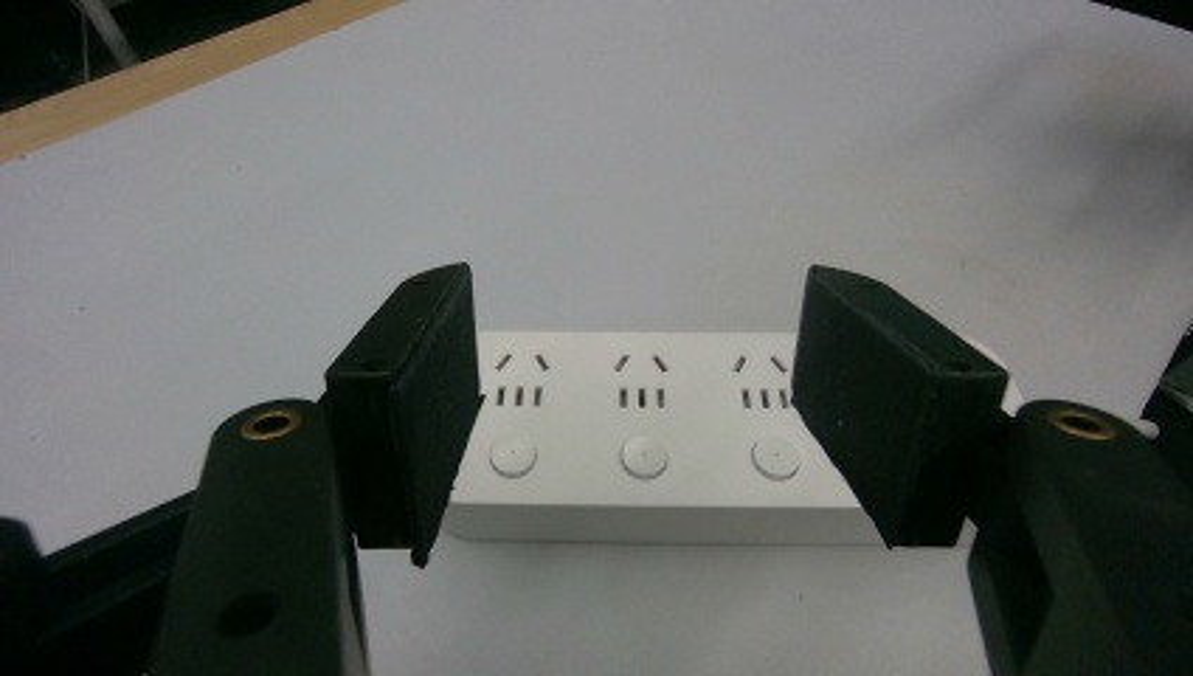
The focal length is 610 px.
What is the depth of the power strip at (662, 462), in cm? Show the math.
Real span ≈ 7.3 cm
Edges: (662, 333), (662, 542)
Apparent span = 542 - 333 = 209 px
Depth = focal length * real span / apparent span = 610 * 7.3 / 209 = 21.3 cm
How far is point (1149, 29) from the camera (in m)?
0.417
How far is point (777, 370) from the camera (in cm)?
21.9
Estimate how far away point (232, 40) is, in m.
0.449
